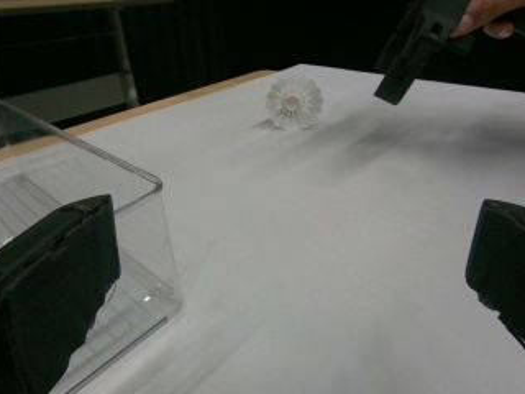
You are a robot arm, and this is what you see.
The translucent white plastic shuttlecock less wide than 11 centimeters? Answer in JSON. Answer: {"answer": true}
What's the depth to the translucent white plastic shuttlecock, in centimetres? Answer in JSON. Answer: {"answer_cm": 41.7}
